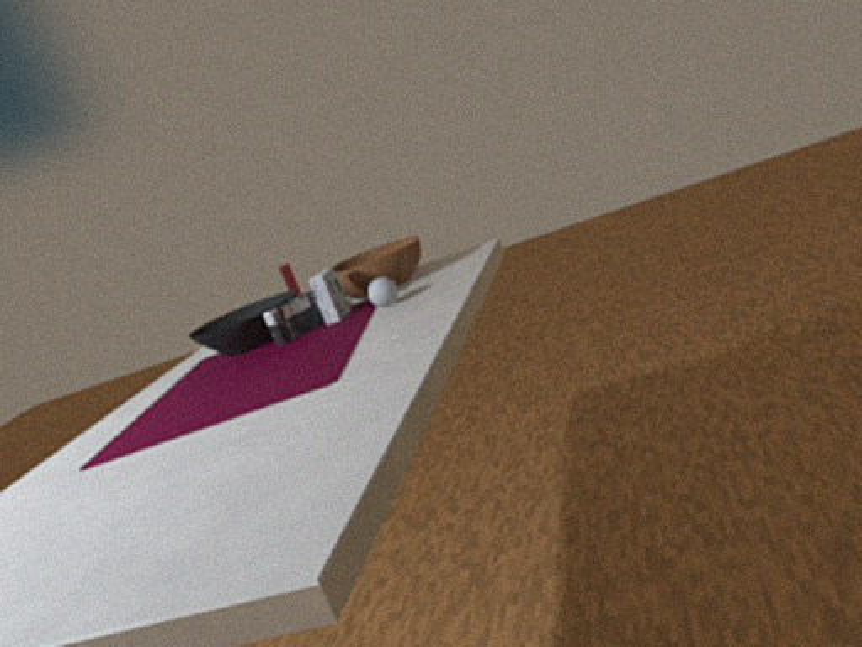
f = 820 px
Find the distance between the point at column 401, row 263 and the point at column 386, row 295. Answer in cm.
12
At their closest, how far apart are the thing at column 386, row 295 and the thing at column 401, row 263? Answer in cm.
6
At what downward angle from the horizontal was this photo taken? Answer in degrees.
12
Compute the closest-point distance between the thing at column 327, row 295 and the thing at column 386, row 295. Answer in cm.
5
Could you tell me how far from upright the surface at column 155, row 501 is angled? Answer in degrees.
90
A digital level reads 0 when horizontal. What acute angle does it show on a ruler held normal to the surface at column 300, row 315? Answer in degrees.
0
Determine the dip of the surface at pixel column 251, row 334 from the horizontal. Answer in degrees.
50
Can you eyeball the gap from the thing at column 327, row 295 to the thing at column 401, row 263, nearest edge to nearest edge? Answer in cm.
3
